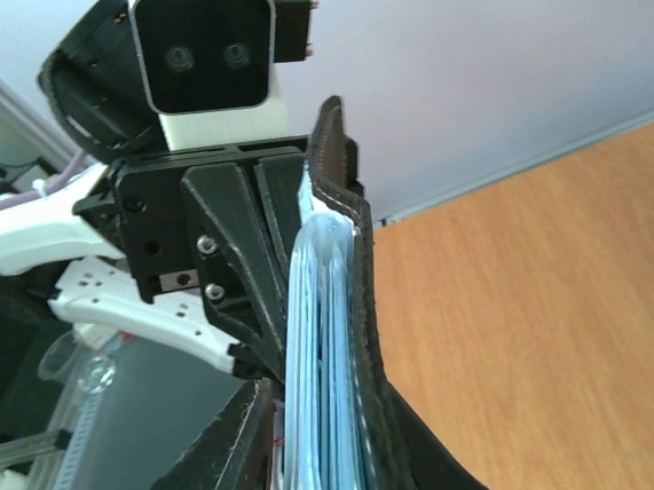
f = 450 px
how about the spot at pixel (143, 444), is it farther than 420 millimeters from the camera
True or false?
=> true
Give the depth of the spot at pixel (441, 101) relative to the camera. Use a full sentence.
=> Measured from the camera, the spot at pixel (441, 101) is 62.5 centimeters away.
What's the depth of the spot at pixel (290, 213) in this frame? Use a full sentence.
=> Relative to the camera, the spot at pixel (290, 213) sits at a depth of 14.6 centimeters.
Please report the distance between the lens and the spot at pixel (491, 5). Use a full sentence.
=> The z-distance from the camera to the spot at pixel (491, 5) is 53.7 centimeters.
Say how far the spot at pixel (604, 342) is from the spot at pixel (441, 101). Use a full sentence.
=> The distance of the spot at pixel (604, 342) from the spot at pixel (441, 101) is about 36.4 centimeters.
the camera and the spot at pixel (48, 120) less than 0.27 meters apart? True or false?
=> false
